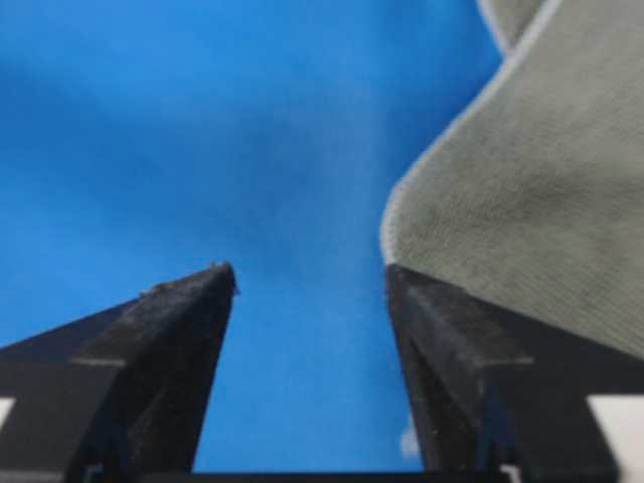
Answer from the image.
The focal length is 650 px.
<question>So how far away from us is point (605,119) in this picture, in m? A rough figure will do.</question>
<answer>Estimated at 0.23 m.</answer>
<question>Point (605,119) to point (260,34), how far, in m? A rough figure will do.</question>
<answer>approx 0.13 m</answer>
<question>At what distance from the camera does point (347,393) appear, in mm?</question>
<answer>Depth: 228 mm.</answer>
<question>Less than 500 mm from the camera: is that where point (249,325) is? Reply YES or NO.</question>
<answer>YES.</answer>
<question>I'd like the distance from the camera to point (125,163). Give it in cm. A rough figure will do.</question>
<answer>About 25 cm from the camera.</answer>
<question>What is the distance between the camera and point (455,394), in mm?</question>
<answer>Estimated at 99 mm.</answer>
